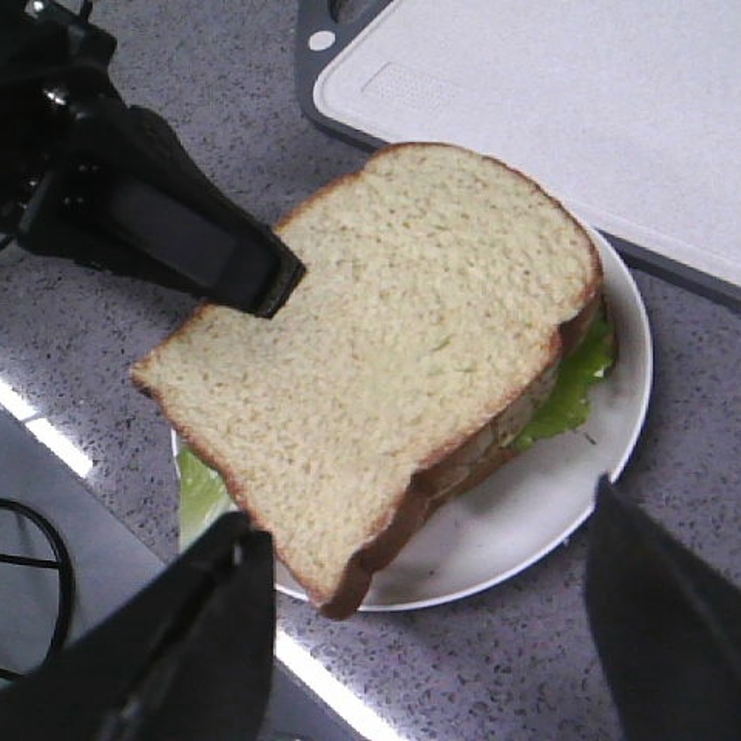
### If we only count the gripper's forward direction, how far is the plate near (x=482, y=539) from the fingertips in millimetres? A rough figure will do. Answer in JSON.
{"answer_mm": 123}

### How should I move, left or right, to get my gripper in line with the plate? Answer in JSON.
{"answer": "right"}

